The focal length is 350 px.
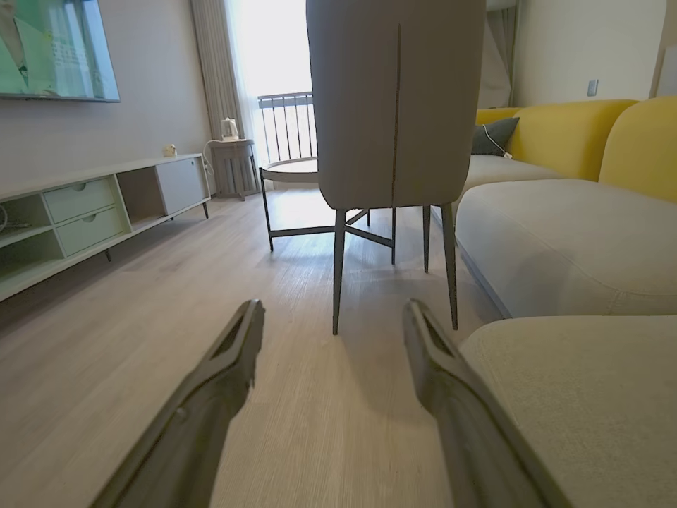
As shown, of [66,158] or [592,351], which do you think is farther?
[66,158]

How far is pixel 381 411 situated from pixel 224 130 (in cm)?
378.1

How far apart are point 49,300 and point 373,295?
61.94 inches

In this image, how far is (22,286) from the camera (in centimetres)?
138.6

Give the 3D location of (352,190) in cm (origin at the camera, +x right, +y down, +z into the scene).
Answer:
(4.2, -18.5, 100.9)

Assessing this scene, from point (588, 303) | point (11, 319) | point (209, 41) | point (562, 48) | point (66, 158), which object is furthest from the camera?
point (209, 41)

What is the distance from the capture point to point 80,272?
2.000 meters

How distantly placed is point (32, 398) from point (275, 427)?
77.0cm

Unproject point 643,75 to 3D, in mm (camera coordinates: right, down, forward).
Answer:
(1737, -1019, 1940)

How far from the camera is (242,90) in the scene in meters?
3.978

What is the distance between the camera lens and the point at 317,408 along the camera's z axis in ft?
2.842

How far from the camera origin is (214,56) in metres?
3.816

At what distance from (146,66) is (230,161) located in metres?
1.201

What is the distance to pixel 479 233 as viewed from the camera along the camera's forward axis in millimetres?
1360

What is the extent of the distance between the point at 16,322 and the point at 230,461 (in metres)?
1.404

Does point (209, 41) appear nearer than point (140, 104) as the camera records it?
No

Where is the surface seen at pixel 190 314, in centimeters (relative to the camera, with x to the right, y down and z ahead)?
(-60.7, 24.7, 140.0)

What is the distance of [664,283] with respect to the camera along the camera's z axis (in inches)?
24.37

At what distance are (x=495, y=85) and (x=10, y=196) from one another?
13.957 feet

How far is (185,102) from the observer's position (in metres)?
3.584

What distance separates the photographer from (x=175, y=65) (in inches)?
135.26

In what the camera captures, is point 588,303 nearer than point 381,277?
Yes

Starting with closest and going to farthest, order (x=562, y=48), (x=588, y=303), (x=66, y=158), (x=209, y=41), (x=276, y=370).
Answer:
(x=588, y=303) → (x=276, y=370) → (x=66, y=158) → (x=562, y=48) → (x=209, y=41)
